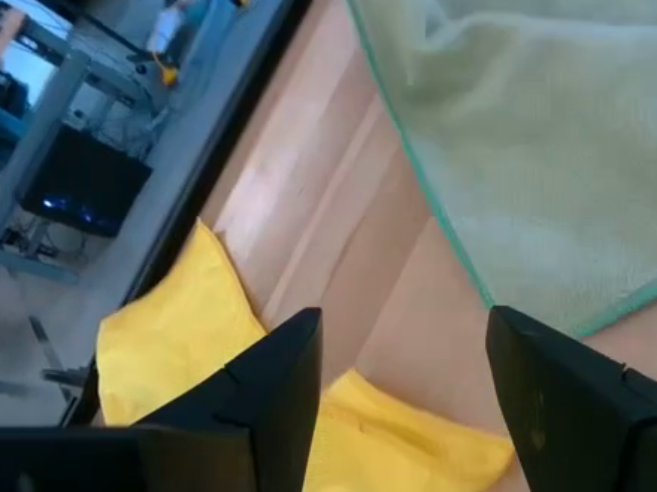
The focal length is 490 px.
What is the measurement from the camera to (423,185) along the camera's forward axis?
11.09 inches

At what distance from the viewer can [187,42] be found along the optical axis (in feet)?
10.092

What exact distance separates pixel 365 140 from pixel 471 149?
3.37 inches

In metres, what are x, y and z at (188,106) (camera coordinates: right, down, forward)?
(-0.759, -0.763, 2.694)

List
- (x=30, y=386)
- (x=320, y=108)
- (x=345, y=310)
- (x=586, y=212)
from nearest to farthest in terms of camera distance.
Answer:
(x=586, y=212), (x=345, y=310), (x=320, y=108), (x=30, y=386)

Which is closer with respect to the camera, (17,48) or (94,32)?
(17,48)

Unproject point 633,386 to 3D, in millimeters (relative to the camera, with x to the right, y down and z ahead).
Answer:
(44, 20, 66)

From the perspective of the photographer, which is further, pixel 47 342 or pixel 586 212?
pixel 47 342

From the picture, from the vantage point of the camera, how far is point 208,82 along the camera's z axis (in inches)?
104.14

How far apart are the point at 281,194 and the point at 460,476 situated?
0.788 feet

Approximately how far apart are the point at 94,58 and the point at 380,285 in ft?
9.972

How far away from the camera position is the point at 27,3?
113.54 inches

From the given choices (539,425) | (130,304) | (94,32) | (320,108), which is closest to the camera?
(539,425)

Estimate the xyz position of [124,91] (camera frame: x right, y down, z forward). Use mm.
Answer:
(-1193, -908, 2912)

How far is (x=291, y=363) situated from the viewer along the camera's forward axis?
0.255ft

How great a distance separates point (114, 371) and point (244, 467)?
0.376 metres

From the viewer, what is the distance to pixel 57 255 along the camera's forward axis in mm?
3029

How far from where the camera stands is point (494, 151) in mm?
257

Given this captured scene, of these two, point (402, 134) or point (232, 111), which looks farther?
point (232, 111)

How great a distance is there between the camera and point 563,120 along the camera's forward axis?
23.5 cm

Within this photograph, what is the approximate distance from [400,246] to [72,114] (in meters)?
3.032

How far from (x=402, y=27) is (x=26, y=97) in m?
3.100

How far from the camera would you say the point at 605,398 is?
0.206ft
